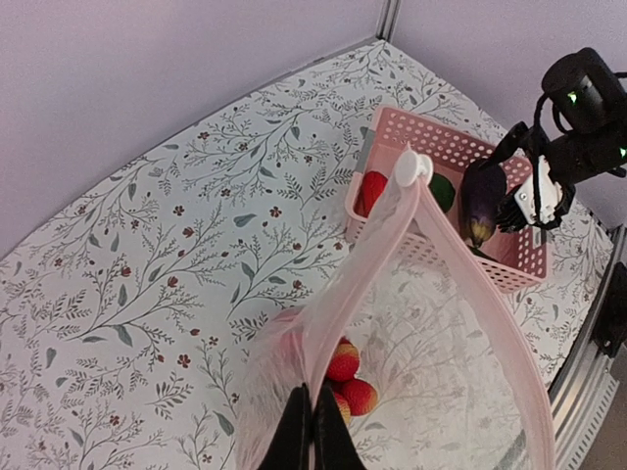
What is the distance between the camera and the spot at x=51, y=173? 39.6 cm.
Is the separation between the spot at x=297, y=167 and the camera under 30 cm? nope
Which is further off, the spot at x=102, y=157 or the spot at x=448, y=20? Farther: the spot at x=448, y=20
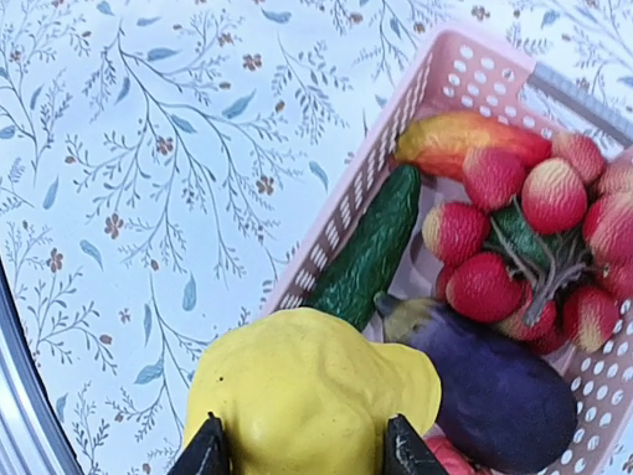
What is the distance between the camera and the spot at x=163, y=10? 33.0 cm.
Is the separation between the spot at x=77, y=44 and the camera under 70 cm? yep
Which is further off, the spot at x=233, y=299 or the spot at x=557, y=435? Farther: the spot at x=233, y=299
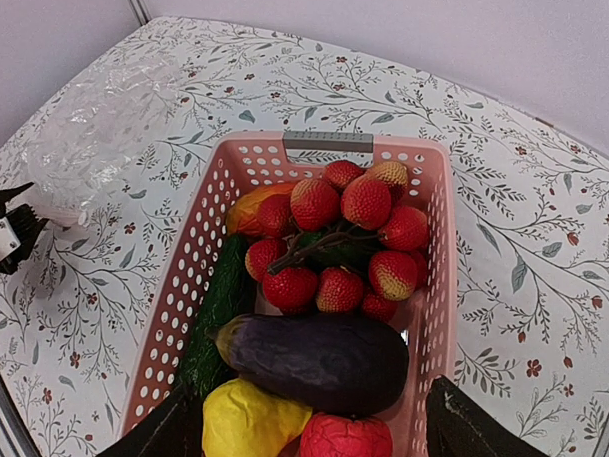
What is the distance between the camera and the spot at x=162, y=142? 44.5 cm.
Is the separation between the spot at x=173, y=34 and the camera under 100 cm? yep
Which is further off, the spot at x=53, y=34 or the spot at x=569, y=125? Farther: the spot at x=53, y=34
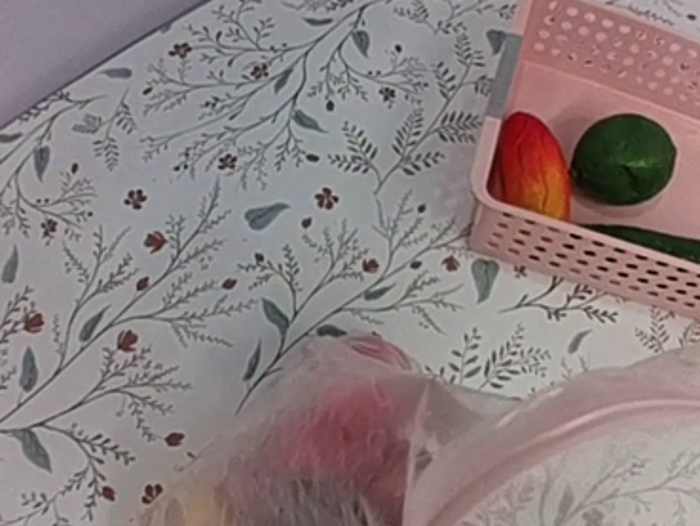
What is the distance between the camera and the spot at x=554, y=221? 38.0 cm.
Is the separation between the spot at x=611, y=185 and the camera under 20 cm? nope
